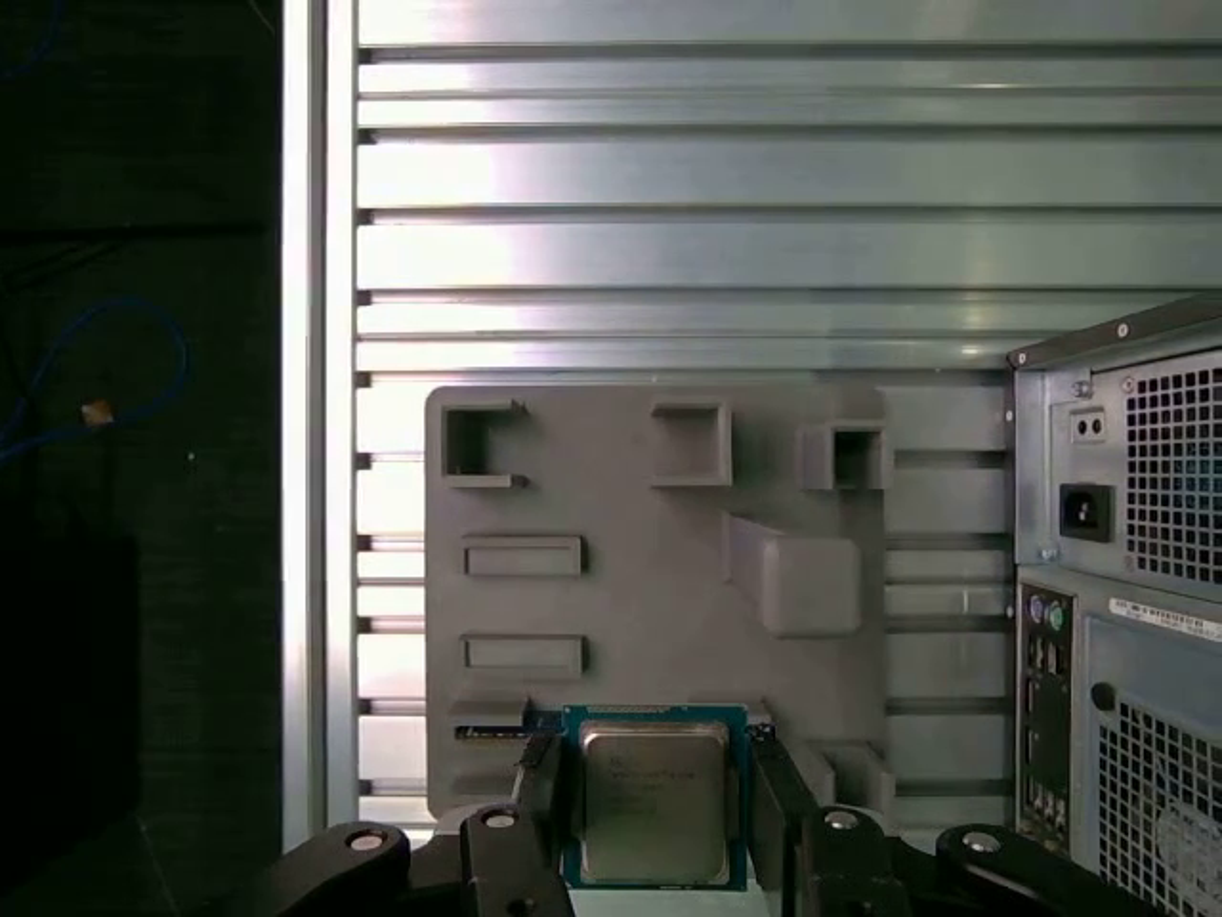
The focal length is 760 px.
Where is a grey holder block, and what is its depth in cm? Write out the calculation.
Location: (799, 581)
Edge pixels: (791, 533), (791, 637)
Size in the image = 637 − 533 = 104 px
Real size ≈ 3.0 cm
Distance from the camera = focal length × real size / size in the image = 760 × 3.0 / 104 = 21.9 cm
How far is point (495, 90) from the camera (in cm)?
37.0
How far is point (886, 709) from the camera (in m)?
0.364
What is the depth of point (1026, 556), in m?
0.352
